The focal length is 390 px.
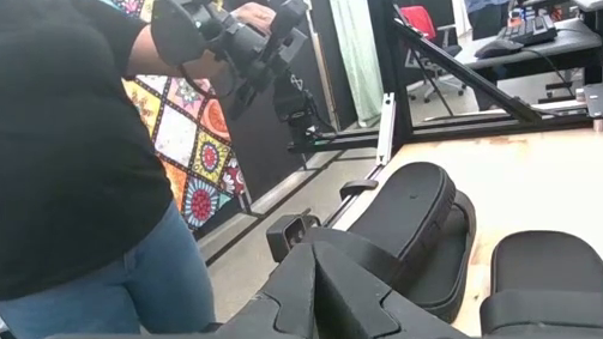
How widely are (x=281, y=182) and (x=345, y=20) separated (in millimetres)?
1650

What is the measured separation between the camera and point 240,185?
299.4 centimetres

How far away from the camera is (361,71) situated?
392.8 cm

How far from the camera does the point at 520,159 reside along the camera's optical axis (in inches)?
23.80

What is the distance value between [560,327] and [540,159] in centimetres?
43.0

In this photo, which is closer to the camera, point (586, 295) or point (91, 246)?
point (586, 295)

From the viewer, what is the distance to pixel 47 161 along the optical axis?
1.715ft

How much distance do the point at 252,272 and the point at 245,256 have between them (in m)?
0.222

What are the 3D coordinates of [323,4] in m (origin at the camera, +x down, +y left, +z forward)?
(-1.501, -0.186, 3.625)

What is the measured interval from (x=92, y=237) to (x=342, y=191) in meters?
0.407

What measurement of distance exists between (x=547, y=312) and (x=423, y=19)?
5402 millimetres

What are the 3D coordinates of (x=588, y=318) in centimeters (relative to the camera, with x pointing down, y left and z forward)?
(8.4, -16.0, 22.3)

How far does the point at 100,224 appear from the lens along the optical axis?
585 mm

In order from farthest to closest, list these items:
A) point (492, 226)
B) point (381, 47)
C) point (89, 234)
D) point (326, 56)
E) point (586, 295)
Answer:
point (326, 56), point (381, 47), point (89, 234), point (492, 226), point (586, 295)

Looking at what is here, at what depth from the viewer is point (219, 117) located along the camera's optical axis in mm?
2803

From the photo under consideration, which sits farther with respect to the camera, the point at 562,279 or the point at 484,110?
the point at 484,110

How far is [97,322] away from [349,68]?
12.006 ft

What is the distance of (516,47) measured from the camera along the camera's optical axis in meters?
1.096

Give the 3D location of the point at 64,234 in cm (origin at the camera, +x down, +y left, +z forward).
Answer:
(9.6, 35.5, 55.1)

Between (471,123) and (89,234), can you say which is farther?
(471,123)

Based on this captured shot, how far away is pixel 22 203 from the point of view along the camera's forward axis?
51.0cm

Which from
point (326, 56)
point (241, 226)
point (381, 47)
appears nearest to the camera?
point (381, 47)

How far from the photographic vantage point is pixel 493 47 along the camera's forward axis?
114.9 cm
